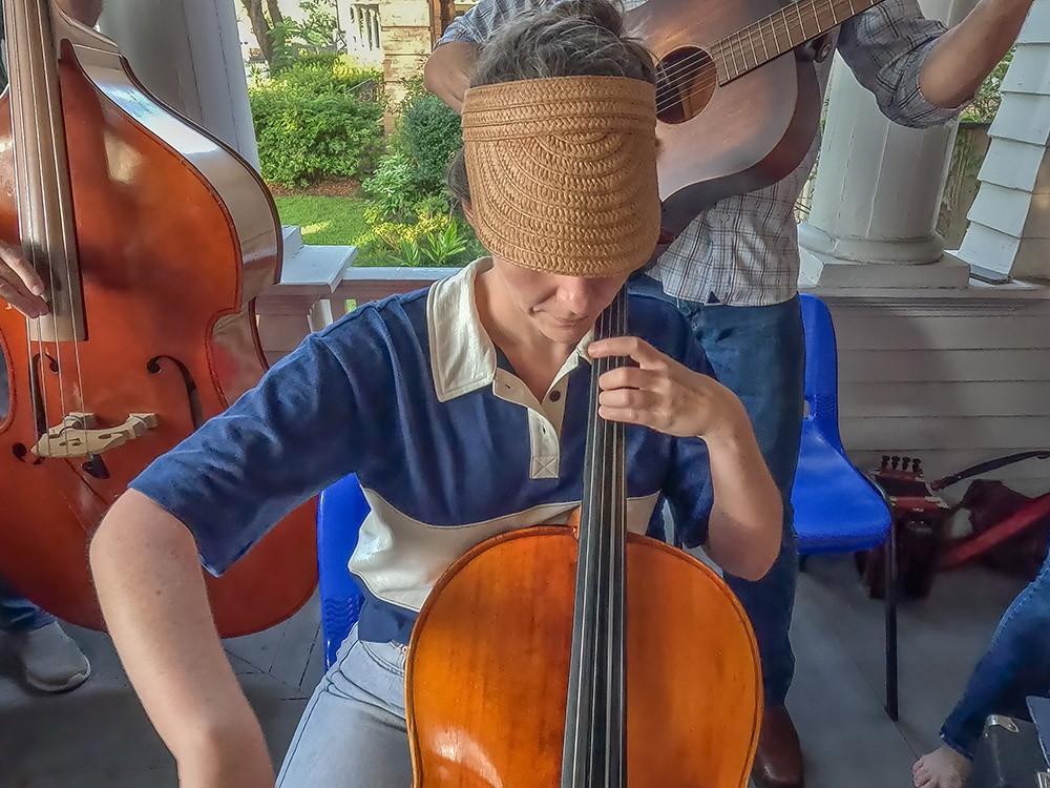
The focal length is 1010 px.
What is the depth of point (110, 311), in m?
1.409
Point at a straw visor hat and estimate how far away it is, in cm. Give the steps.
Pixel: (564, 171)
Edges: (499, 85), (635, 268)
Size in the image = sqrt((635 - 499)**2 + (268 - 85)**2) = 228 px
Physical size ~ 21.1 cm
Depth = focal length * physical size / size in the image = 1010 * 21.1 / 228 = 93.5 cm
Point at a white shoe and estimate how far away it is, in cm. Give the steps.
Pixel: (51, 659)
Edges: (16, 633), (83, 682)
Size in the image = sqrt((83 - 16)**2 + (682 - 633)**2) = 83 px
Physical size ~ 14.6 cm
Depth = focal length * physical size / size in the image = 1010 * 14.6 / 83 = 177.7 cm
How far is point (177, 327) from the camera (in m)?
1.416
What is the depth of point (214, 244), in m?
1.379
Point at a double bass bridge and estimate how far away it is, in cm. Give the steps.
Pixel: (90, 435)
Edges: (33, 447), (155, 422)
Size in the image = sqrt((155 - 33)**2 + (447 - 422)**2) = 125 px
Physical size ~ 17.4 cm
Depth = focal length * physical size / size in the image = 1010 * 17.4 / 125 = 140.6 cm
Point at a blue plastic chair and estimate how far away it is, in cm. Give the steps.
Pixel: (838, 479)
Edges: (803, 293), (895, 719)
Size in the image = sqrt((895 - 803)**2 + (719 - 293)**2) = 436 px
Physical size ~ 74.8 cm
Depth = focal length * physical size / size in the image = 1010 * 74.8 / 436 = 173.3 cm
